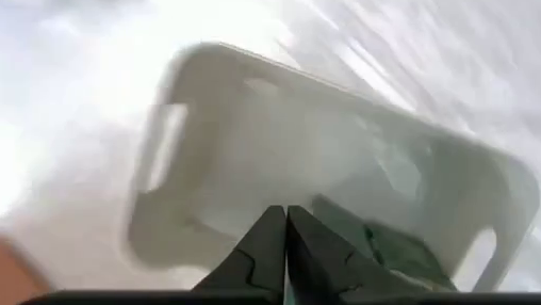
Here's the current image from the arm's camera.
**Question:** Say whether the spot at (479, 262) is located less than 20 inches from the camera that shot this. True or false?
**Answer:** true

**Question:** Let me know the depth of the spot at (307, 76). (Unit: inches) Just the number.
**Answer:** 9.3

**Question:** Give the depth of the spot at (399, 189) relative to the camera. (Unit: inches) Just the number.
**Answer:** 9.4

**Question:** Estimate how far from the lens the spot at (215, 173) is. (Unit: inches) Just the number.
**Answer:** 10.1

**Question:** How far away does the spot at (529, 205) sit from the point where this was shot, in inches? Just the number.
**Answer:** 9.2

